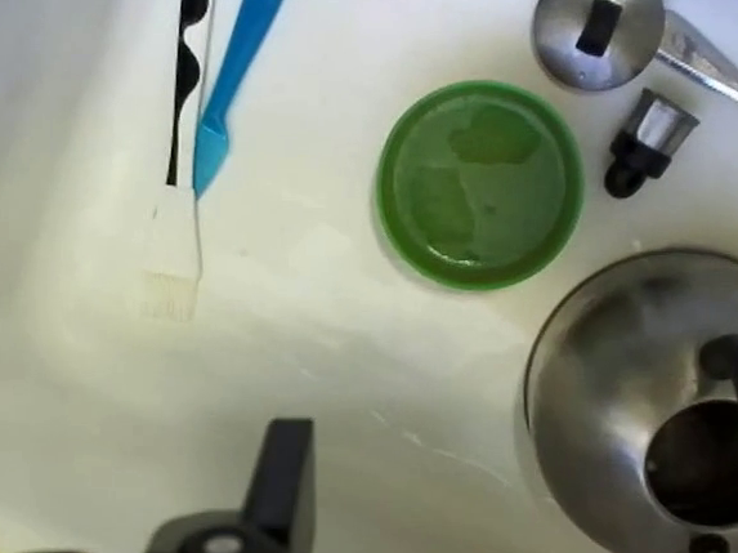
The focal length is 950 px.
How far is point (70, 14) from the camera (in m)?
0.591
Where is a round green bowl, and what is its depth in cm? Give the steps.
Location: (481, 184)
Opposite edges: (478, 81), (478, 290)
Size in the image = 290 - 81 = 209 px
True size ~ 12.7 cm
Distance from the camera = focal length * true size / size in the image = 950 * 12.7 / 209 = 57.7 cm
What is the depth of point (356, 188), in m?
0.610
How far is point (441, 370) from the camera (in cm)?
63.4
